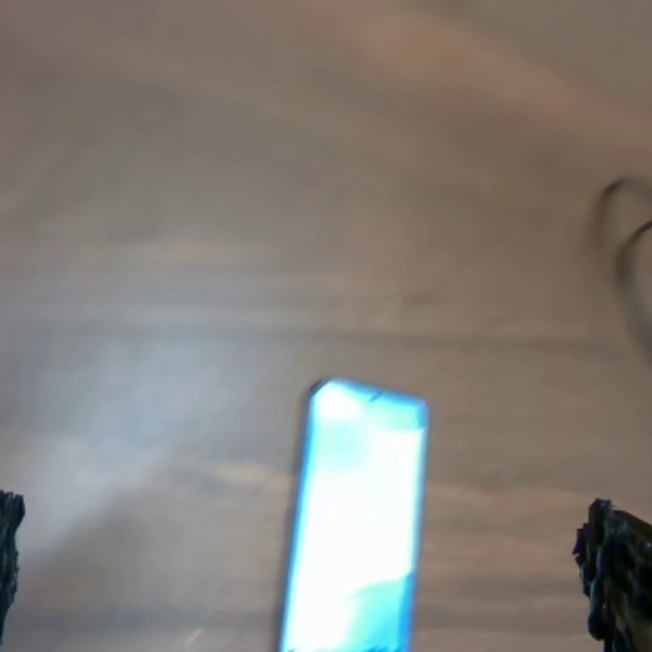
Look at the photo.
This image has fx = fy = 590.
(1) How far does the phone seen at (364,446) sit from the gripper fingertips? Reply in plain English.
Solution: I'd put it at 24.9 cm.
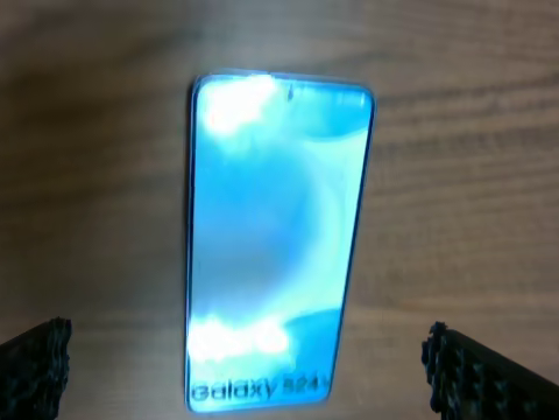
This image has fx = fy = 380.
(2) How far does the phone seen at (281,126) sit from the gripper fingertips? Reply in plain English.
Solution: I'd put it at 8.7 cm.
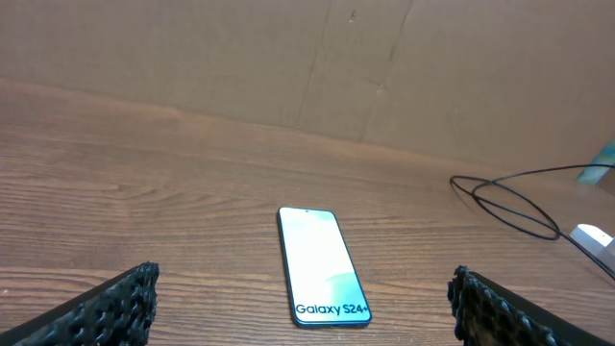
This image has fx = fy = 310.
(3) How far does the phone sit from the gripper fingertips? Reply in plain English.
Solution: I'd put it at 21.8 cm.
